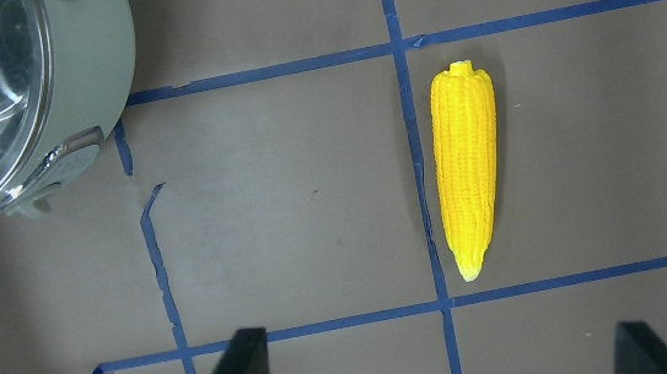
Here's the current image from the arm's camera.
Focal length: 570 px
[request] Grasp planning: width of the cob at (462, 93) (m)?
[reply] 0.047 metres
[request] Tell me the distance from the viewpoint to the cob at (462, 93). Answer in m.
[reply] 0.441 metres
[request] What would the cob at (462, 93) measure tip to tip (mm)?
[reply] 186 millimetres
